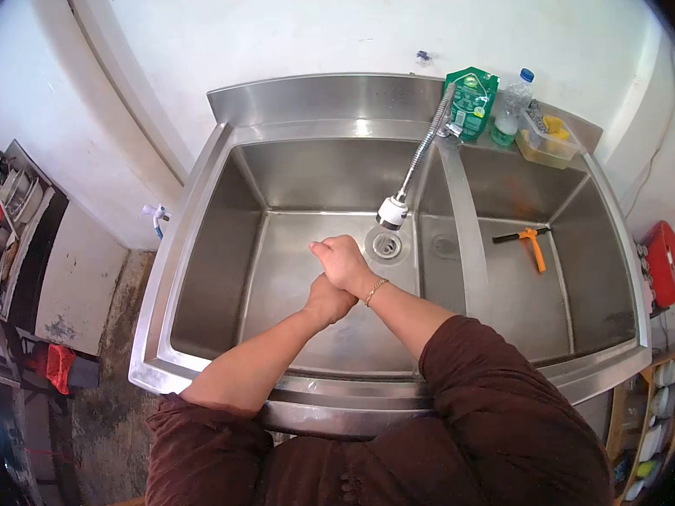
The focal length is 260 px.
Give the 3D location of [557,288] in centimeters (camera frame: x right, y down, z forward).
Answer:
(72.7, 12.0, 63.6)

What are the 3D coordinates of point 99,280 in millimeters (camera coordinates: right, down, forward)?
(-1602, 199, 1235)

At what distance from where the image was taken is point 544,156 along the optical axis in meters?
0.46

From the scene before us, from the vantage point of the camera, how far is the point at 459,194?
467 mm

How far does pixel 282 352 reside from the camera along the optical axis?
32.5 cm

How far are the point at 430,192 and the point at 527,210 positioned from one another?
1.592ft

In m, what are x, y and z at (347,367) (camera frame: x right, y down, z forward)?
(0.031, 0.337, 0.723)

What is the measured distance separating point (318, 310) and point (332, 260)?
0.08m

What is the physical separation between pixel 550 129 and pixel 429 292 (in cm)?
54.0

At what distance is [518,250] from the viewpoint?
0.72 metres

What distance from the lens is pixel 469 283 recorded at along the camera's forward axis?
15.86 inches

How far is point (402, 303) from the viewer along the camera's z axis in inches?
13.55

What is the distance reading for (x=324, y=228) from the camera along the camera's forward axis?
32.65 inches

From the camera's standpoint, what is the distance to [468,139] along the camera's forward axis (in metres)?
0.54

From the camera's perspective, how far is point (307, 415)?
1.019 ft

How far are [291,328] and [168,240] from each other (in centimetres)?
32.7
